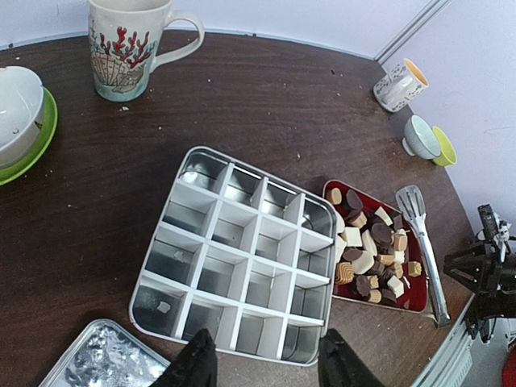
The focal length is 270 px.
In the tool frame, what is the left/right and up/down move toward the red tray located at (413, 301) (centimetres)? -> 24.0 cm to the right; 22.0 cm down
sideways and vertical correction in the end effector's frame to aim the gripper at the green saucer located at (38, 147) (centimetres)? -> 24.4 cm to the left; 5.0 cm up
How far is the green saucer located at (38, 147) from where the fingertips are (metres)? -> 0.293 m
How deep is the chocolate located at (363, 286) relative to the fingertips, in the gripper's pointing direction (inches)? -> 7.6 in
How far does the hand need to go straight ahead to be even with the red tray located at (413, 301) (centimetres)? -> 21.8 cm
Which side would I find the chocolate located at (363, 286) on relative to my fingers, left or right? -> right
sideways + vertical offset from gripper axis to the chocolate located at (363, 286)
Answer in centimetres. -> 12.6 cm to the right; 15.1 cm down
